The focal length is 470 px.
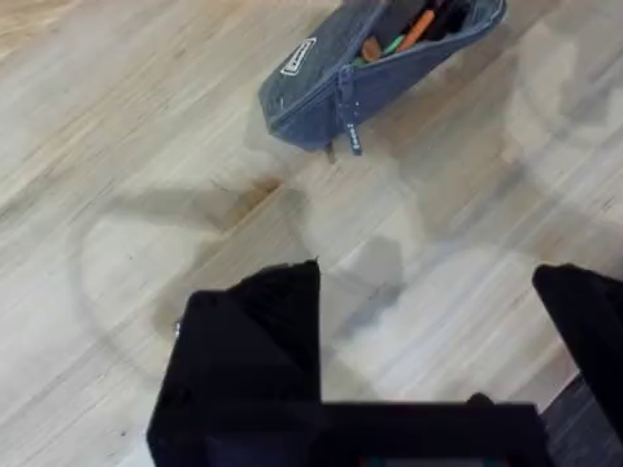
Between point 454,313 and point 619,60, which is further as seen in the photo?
point 619,60

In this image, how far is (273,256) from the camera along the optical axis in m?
0.44

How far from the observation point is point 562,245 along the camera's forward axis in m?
0.50

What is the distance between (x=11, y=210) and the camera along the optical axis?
1.310 ft

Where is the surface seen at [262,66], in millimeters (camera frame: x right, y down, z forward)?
(-45, -154, 440)

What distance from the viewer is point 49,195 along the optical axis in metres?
0.41

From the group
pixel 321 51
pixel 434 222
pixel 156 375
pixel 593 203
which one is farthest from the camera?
pixel 593 203

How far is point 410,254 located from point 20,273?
0.35 metres

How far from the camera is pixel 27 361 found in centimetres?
40.0

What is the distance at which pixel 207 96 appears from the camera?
0.43m

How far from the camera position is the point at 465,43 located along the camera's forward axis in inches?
15.63

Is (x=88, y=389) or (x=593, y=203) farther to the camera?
(x=593, y=203)

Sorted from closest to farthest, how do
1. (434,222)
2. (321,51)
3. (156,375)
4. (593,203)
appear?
1. (321,51)
2. (156,375)
3. (434,222)
4. (593,203)

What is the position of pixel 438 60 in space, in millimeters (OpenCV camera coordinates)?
(114, -156, 425)

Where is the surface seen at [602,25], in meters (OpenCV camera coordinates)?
(0.317, -0.227, 0.510)

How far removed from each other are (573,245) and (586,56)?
20.5cm

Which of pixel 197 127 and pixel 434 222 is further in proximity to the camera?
pixel 434 222

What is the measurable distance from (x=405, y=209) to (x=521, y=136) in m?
0.15

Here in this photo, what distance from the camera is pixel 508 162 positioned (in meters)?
0.49

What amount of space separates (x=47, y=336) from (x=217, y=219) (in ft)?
0.56

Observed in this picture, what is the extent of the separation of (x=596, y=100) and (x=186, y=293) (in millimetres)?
473

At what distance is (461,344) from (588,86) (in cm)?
31.1

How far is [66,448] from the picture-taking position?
0.40 m
